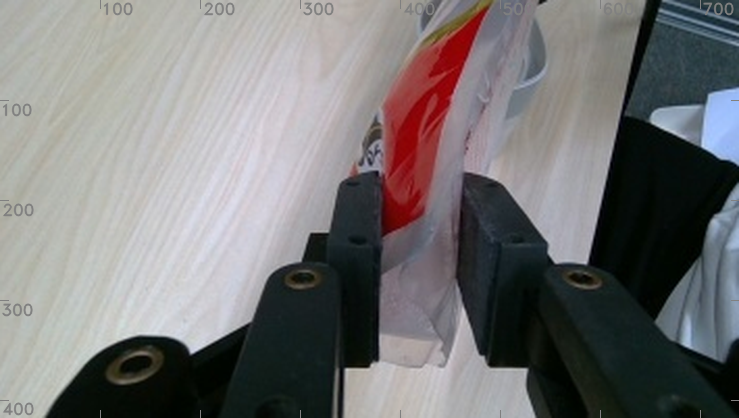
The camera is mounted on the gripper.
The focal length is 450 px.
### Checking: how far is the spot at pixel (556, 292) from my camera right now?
0.072 meters

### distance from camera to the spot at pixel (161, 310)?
0.316 meters

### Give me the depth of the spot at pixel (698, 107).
0.962 meters

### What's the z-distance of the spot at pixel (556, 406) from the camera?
0.072 meters

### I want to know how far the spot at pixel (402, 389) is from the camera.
0.296 meters

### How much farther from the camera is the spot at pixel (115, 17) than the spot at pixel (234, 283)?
0.082 meters

